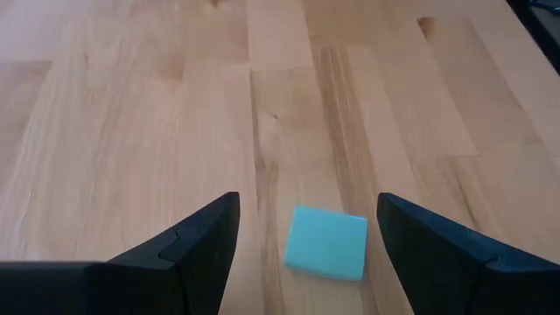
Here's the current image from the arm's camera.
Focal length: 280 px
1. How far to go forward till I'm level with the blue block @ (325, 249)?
The gripper's remaining advance to be level with the blue block @ (325, 249) is 12 millimetres.
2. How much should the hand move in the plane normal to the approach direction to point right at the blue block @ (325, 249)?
The sideways and vertical offset from the gripper's axis to the blue block @ (325, 249) is 10 millimetres to the right and 28 millimetres down.
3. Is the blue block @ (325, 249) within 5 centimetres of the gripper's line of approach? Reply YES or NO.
YES
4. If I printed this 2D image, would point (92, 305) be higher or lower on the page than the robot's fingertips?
Point (92, 305) is lower in the 2D image.
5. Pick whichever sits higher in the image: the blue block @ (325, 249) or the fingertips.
The fingertips are higher in the image.
